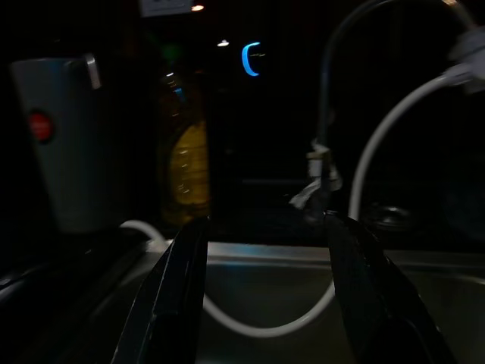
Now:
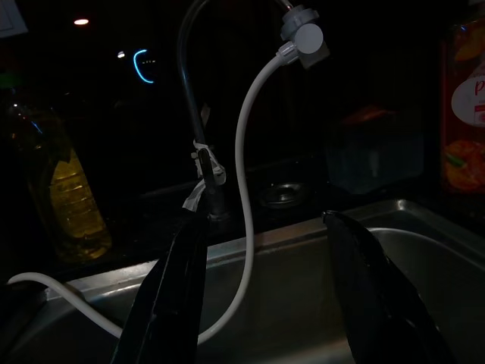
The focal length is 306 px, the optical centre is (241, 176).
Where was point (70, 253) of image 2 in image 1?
[173, 215]
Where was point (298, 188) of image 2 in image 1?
[406, 215]
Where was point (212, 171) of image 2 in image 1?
[329, 175]
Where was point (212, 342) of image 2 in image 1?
[282, 339]
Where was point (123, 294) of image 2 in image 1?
[213, 267]
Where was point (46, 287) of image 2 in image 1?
[149, 240]
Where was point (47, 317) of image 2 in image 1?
[147, 265]
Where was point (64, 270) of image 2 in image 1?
[168, 229]
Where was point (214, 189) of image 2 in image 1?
[327, 194]
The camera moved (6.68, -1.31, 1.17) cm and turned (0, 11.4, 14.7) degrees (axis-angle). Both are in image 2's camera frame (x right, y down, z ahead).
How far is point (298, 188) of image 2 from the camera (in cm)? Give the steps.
In image 1: (406, 215)
Lens distortion: small
Corrected for the turn = (406, 215) rotated by (0, -11.4, -14.7) degrees = (339, 180)
Disparity in x = 339 - 298 = 41 px
Pixels from centre = 339 - 241 = 98 px
Depth = (focal length * move right - pixels from centre * move ahead) / disparity = (306 * 6.68 - 98 * 1.17) / 41 = (2044.08 - 114.66) / 41 = 1929.42 / 41 = 47.1 cm
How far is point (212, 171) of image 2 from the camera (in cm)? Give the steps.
In image 1: (329, 175)
Lens distortion: small
Corrected for the turn = (329, 175) rotated by (0, -11.4, -14.7) degrees = (264, 161)
Disparity in x = 264 - 212 = 52 px
Pixels from centre = 264 - 241 = 23 px
Depth = (focal length * move right - pixels from centre * move ahead) / disparity = (306 * 6.68 - 23 * 1.17) / 52 = (2044.08 - 26.91) / 52 = 2017.17 / 52 = 38.8 cm
